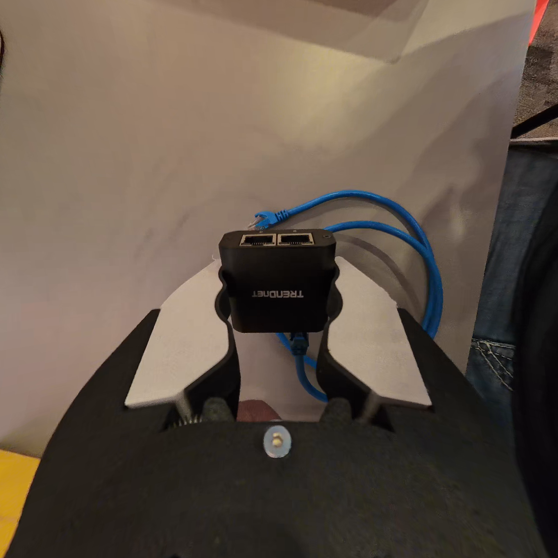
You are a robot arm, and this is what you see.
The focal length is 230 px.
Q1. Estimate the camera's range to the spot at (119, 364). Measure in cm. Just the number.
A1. 6.9

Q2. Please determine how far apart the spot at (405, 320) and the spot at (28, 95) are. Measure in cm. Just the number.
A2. 32.9

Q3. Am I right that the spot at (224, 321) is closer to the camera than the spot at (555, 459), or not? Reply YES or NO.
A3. YES.

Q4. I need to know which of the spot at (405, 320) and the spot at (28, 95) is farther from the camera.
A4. spot at (28, 95)

